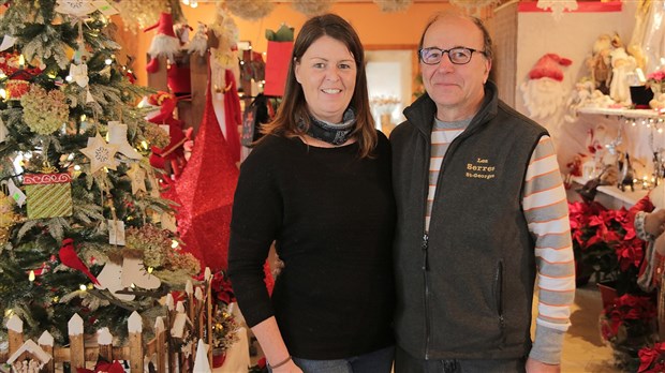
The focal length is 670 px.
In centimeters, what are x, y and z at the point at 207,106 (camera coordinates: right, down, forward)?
(-71, -46, 382)

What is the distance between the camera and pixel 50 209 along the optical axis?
86.4 inches

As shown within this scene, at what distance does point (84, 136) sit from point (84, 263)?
43 cm

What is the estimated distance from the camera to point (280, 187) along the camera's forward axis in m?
1.61

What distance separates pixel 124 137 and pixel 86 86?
0.21 metres

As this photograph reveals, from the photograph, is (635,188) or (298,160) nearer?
(298,160)

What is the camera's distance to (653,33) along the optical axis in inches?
181

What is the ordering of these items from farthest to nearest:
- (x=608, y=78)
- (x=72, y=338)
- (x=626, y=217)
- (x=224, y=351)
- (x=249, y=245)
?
(x=608, y=78)
(x=626, y=217)
(x=224, y=351)
(x=72, y=338)
(x=249, y=245)

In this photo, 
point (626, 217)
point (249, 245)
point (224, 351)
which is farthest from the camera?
point (626, 217)

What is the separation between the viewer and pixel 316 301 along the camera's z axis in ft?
5.46

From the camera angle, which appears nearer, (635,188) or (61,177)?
(61,177)

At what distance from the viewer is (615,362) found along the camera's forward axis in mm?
3730

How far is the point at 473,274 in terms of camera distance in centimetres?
162

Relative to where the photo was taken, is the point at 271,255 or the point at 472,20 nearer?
the point at 472,20

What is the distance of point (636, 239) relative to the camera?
3.85 meters

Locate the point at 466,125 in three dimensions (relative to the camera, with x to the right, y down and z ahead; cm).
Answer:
(34, -15, 170)

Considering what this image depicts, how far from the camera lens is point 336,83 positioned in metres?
1.66

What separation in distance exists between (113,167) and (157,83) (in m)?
2.22

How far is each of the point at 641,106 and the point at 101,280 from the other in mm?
3513

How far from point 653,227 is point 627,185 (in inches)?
52.8

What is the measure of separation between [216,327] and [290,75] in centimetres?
155

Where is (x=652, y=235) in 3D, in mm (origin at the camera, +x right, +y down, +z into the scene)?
(1597, 243, 3338)

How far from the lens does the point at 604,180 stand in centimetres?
482
